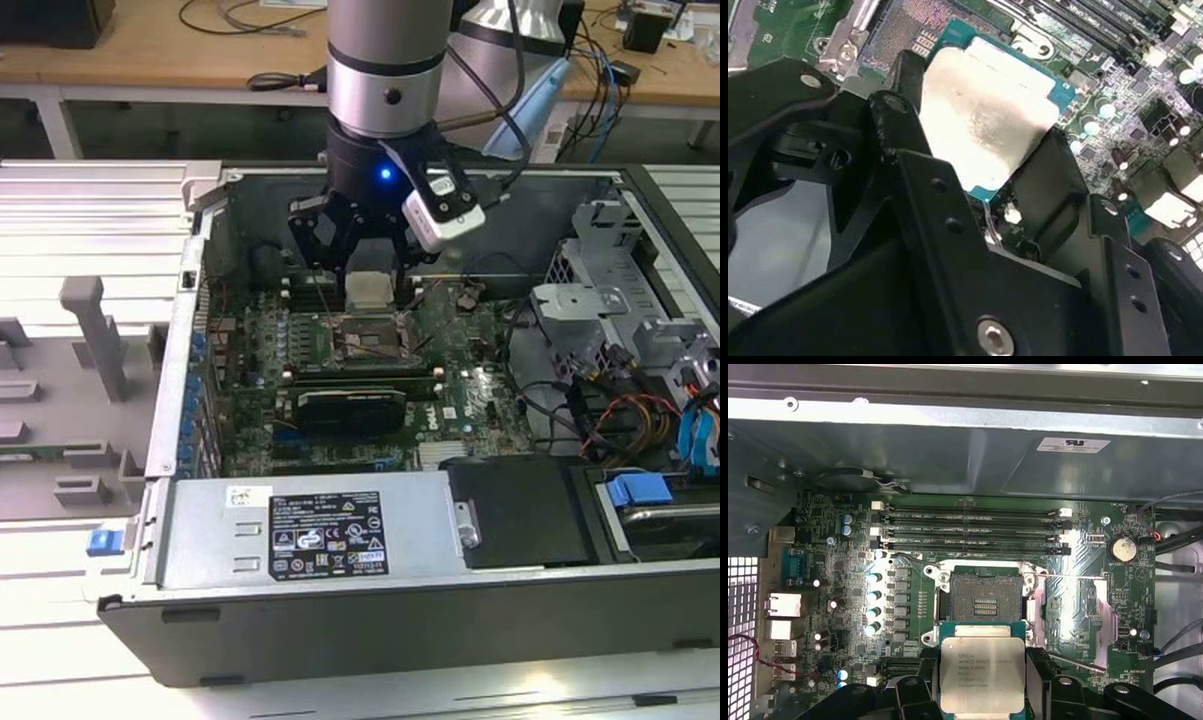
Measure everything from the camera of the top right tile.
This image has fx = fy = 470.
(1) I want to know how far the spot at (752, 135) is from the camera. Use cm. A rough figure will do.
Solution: 8 cm
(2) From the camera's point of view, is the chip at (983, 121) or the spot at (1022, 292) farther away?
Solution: the chip at (983, 121)
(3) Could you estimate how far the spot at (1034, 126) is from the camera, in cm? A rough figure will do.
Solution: 14 cm
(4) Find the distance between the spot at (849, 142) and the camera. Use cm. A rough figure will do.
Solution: 10 cm
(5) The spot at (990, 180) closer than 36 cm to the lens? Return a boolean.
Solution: true
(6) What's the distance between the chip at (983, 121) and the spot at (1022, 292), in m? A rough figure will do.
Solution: 0.07 m
